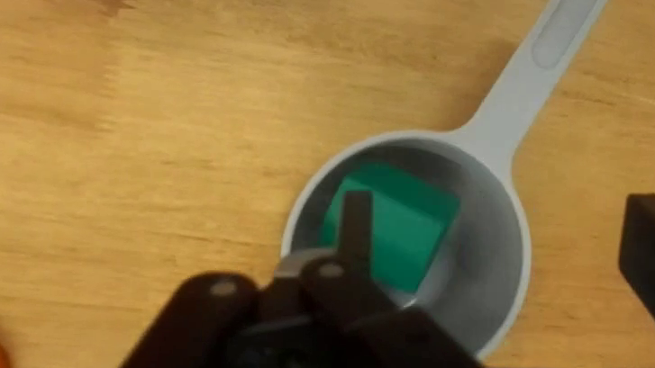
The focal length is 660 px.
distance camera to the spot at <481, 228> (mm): 256
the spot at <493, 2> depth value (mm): 283
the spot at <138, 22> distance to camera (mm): 259
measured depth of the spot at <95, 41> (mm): 257
